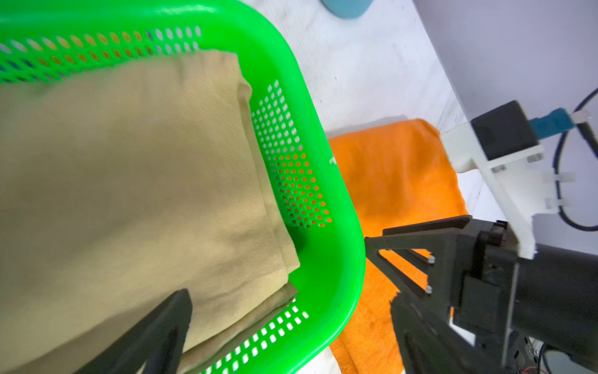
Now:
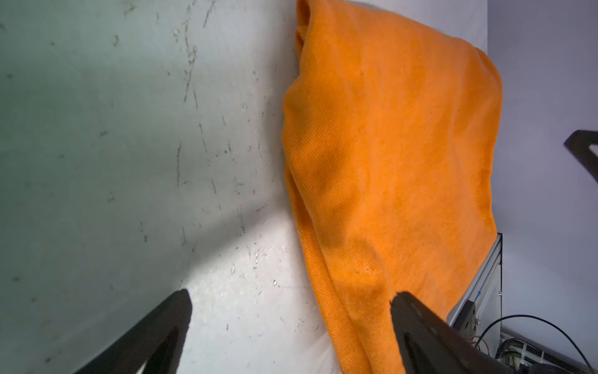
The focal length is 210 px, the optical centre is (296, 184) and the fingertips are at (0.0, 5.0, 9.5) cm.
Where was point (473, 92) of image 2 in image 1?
[420, 153]
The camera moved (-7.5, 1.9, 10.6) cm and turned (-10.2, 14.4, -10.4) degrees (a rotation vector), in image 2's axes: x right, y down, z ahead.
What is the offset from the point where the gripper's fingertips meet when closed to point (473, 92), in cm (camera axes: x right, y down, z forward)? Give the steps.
In image 1: (420, 153)
Lens distortion: small
Without the rotation = (420, 153) rotated by (10.2, -14.4, 10.4) degrees = (366, 136)
Parallax in x = 366 - 473 = -107 px
Pixels from centre = 366 - 296 = 70 px
Depth = (focal length * move right - pixels from centre * move ahead) / parallax = (210 * (-7.5) - 70 * 10.6) / (-107) = (-1575 - 742) / (-107) = -2317 / (-107) = 21.7 cm
Right of the camera: about 18.5 cm
Down from the camera: about -9.0 cm
Offset = (right, down, depth) - fingertips = (18.5, -9.0, 21.7) - (0.0, 5.0, 9.5) = (18.5, -14.0, 12.2) cm
Between the fingers? no
